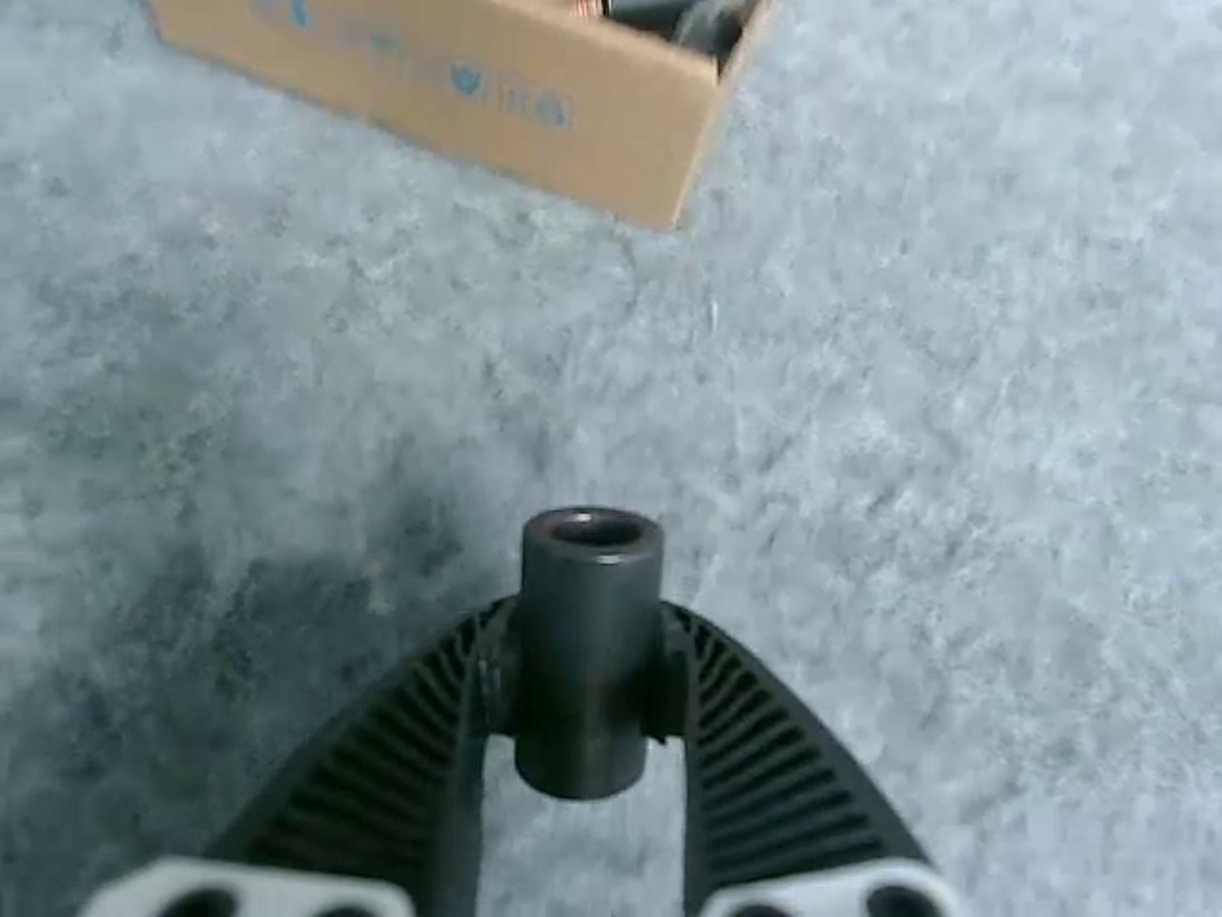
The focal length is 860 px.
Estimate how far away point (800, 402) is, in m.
0.21
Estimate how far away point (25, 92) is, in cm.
22.1
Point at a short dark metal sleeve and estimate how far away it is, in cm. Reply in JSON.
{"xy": [592, 669], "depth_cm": 10.9}
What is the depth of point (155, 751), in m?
0.15
